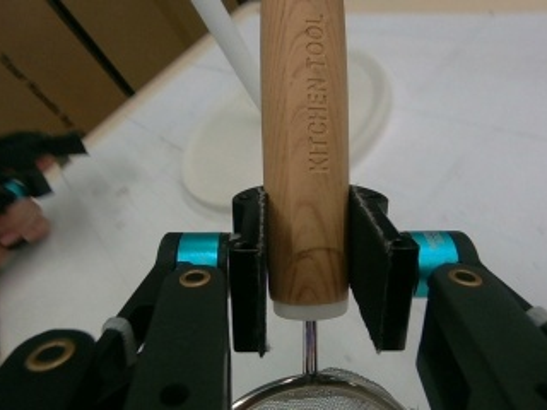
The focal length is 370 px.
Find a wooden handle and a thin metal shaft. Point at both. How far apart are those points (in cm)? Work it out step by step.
Wooden handle: pixel (305, 115), depth ~ 9.6 cm
Thin metal shaft: pixel (310, 325), depth ~ 9.2 cm
Offset across the image ~ 5.3 cm
Depth offset = 9.6 - 9.2 = 0.4 cm
Straight-line distance = sqrt(offset across the image**2 + depth offset**2) = sqrt(5.3**2 + 0.4**2) = 5.3 cm
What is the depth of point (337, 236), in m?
0.096
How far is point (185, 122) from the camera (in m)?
0.453
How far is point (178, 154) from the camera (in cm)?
40.9
